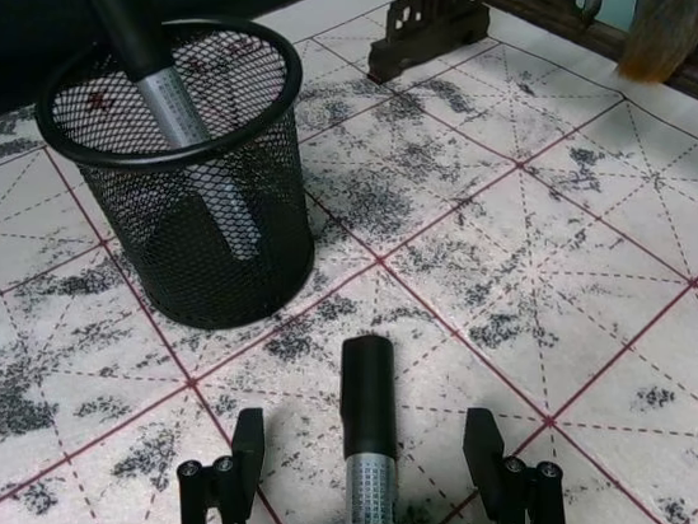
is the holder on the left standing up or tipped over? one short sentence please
it's standing upright.

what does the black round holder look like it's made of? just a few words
black metal mesh

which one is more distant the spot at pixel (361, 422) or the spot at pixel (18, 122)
The spot at pixel (18, 122).

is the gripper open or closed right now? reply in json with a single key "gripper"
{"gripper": "open"}

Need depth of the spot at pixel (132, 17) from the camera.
16.7 centimeters.

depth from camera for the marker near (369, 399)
17.9 centimeters.

